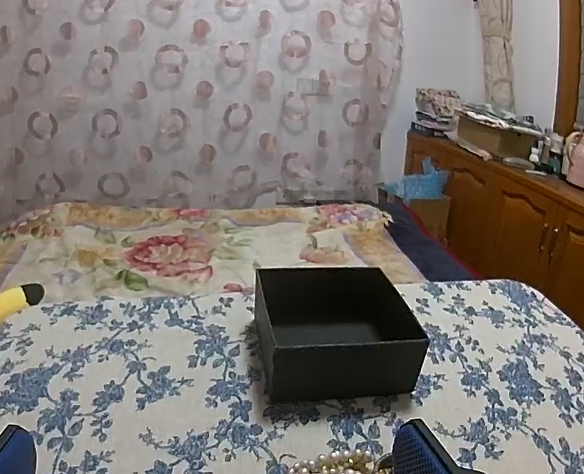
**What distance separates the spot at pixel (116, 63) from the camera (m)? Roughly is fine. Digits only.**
1.90

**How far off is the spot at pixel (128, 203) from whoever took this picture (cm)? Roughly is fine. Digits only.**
215

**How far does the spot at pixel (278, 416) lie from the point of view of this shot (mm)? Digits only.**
322

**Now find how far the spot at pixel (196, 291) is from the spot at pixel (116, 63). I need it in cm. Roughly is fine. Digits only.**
143

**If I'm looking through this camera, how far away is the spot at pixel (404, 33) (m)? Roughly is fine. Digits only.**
2.22

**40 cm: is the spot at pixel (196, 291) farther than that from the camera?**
Yes.

